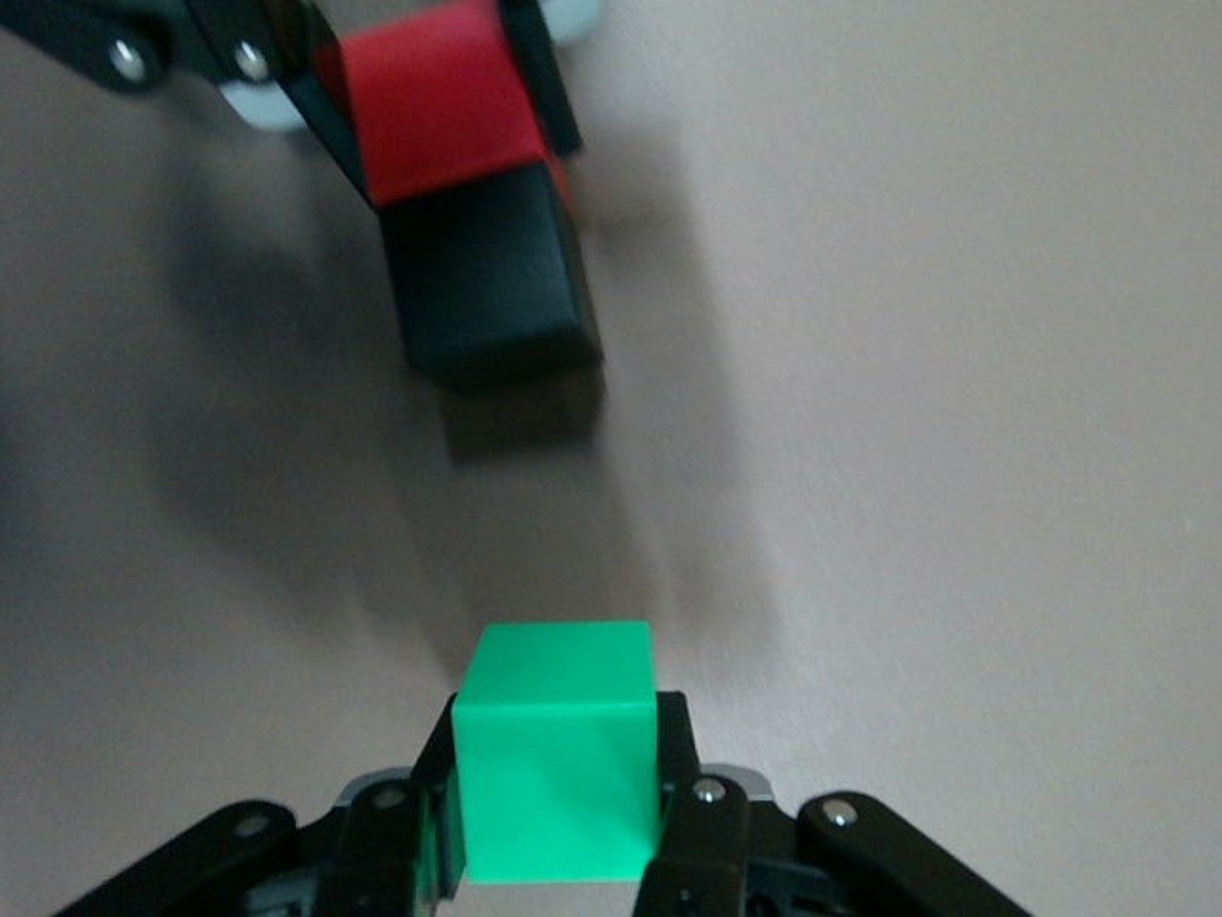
Input: Ignore everything else; how wide is the green cube?
Output: 0.032 m.
Input: Give the true size of the green cube along its longest axis.
Output: 0.046 m.
Input: From this vantage point, how far off is the green cube?
Output: 0.118 m.
